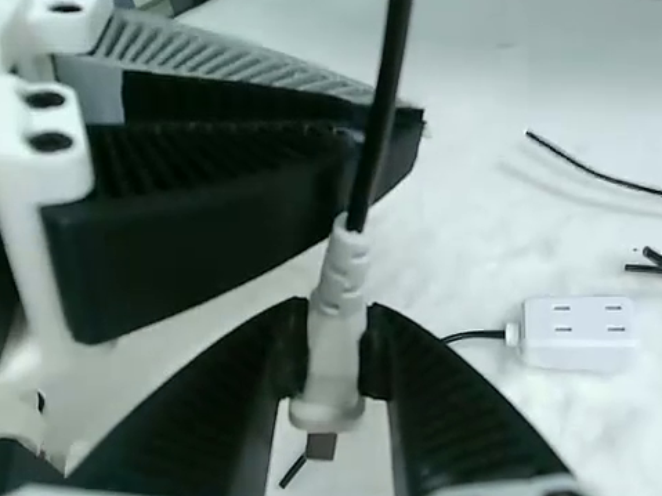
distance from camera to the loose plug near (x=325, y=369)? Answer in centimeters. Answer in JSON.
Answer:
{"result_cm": 13.0}
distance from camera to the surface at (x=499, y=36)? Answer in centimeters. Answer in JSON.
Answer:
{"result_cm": 50.4}
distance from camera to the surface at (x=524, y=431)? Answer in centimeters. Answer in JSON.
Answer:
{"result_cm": 9.3}
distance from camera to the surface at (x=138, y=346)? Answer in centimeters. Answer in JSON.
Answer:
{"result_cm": 36.4}
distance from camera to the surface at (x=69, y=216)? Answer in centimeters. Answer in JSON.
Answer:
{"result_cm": 8.2}
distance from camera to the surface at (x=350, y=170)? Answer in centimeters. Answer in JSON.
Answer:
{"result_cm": 11.1}
